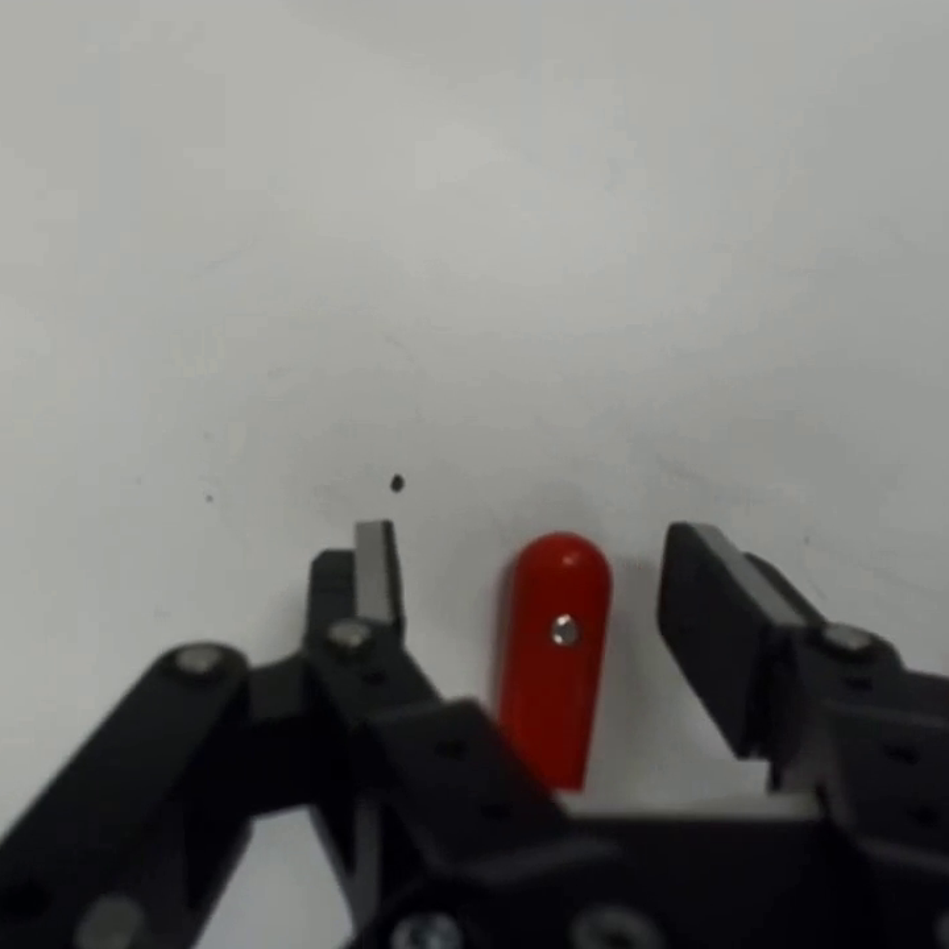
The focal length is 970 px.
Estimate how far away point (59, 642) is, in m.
0.183
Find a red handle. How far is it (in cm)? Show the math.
Pixel: (559, 575)
Edge pixels: (504, 655), (599, 664)
Size in pixels = √((599 - 504)² + (664 - 655)²) = 95 px
Real size ≈ 1.7 cm
Depth = focal length × real size / size in pixels = 970 × 1.7 / 95 = 17.4 cm
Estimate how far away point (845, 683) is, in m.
0.116
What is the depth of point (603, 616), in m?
0.176
